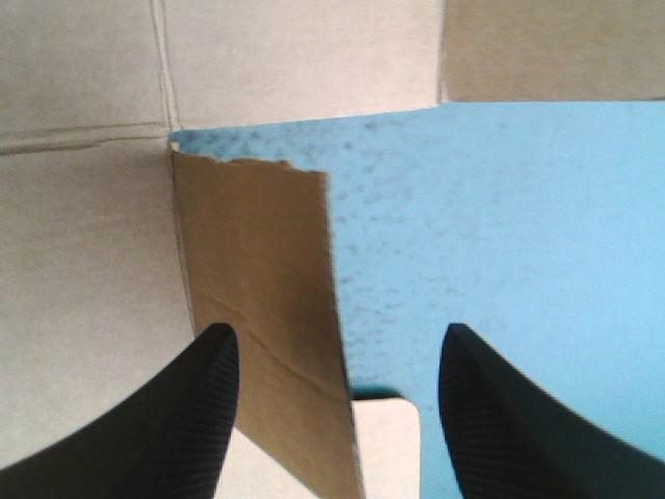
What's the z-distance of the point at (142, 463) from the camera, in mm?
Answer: Looks like 67 millimeters.
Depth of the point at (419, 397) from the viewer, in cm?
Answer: Estimated at 25.4 centimeters.
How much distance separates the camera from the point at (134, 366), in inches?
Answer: About 7.2 inches from the camera.
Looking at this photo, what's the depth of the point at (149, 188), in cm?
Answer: 16.7 centimeters.
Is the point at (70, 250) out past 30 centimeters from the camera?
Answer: No
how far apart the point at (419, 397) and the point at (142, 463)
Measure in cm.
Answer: I'd say 20.6 centimeters.
